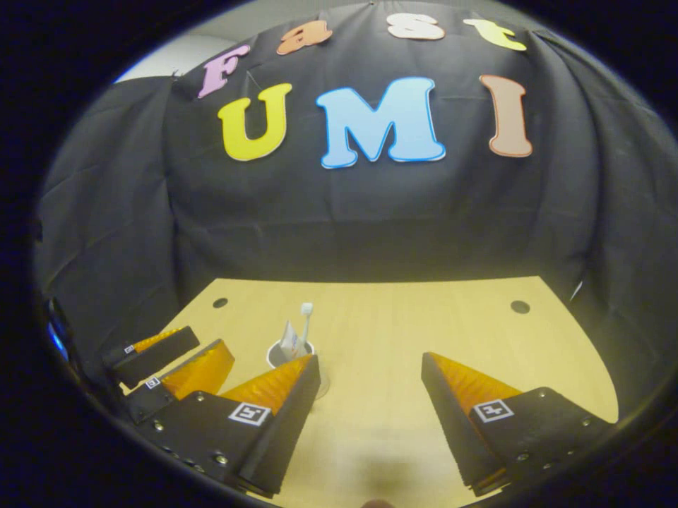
distance camera to point column 437, row 267: 26.0 inches
nearer of point column 494, row 205 and point column 220, row 180: point column 494, row 205
point column 198, row 166 camera distance: 28.3 inches
farther from camera (point column 347, row 137 vs point column 513, row 318): point column 347, row 137
straight-line distance point column 437, row 267 to point column 564, row 262: 19.7 inches
